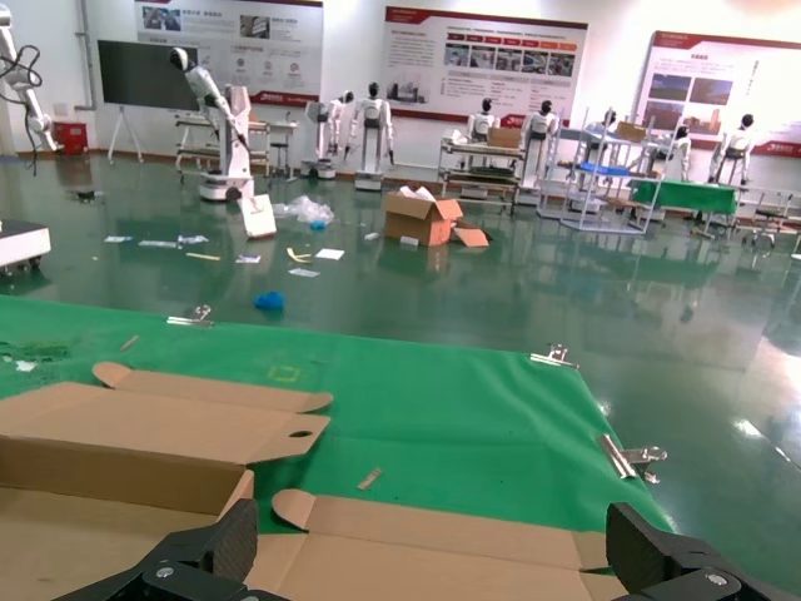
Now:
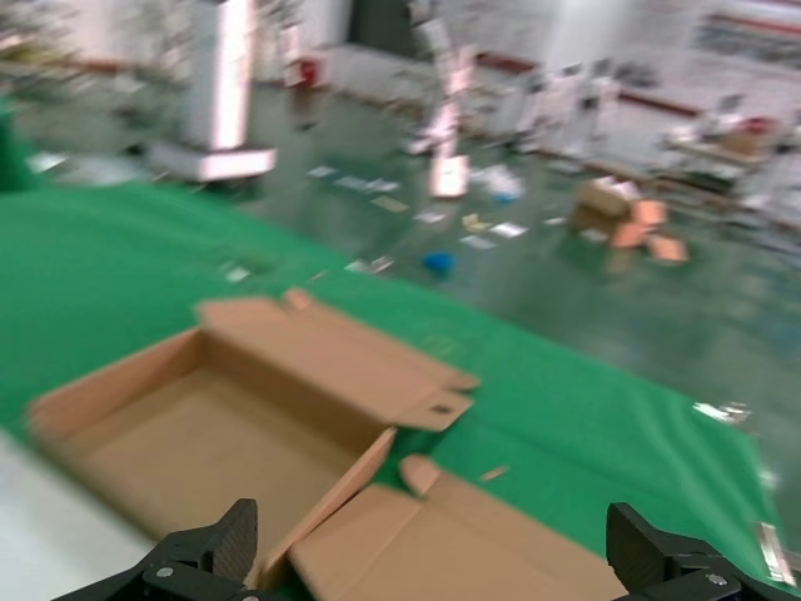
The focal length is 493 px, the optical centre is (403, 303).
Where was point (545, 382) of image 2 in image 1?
[395, 378]
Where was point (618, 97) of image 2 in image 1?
[394, 115]
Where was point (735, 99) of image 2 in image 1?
[487, 102]
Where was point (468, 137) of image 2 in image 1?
[266, 175]
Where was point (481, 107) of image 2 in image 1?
[270, 144]
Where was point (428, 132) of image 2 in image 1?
[225, 177]
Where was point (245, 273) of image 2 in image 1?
[33, 363]
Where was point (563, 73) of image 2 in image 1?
[339, 101]
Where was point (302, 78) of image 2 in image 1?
[61, 144]
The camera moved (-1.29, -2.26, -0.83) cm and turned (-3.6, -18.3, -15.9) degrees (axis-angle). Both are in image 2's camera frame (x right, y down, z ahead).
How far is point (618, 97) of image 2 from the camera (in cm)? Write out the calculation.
Match in image 1: (394, 115)
Lens distortion: small
Without the rotation = (394, 115) rotated by (3.6, 18.3, 15.9) degrees = (619, 93)
Shift in y = 93 - 97 = -4 px, too small to triangulate
Depth ≈ 556.7 cm
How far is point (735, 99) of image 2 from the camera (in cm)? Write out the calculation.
Match in image 1: (487, 102)
Lens distortion: small
Without the rotation = (487, 102) rotated by (3.6, 18.3, 15.9) degrees = (738, 94)
Shift in y = 94 - 99 = -5 px, too small to triangulate
Depth ≈ 517.9 cm
